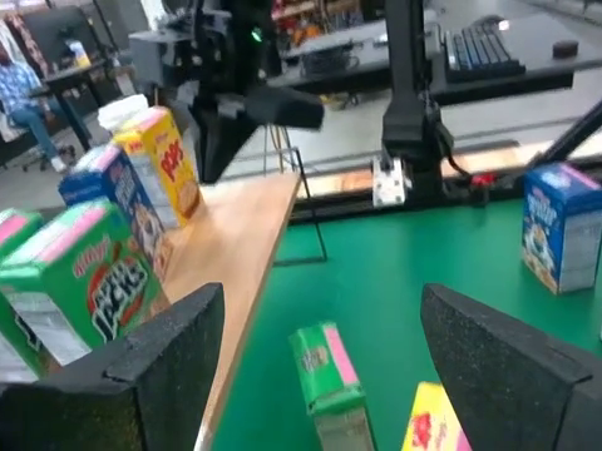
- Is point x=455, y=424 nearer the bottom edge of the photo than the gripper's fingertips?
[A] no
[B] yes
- [B]
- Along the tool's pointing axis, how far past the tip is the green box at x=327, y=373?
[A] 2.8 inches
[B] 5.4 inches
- [B]
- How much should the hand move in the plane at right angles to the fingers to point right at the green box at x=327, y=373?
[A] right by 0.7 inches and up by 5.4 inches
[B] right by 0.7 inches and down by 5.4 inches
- [B]
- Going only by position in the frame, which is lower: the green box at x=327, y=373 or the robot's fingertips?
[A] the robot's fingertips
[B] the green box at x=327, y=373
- [B]
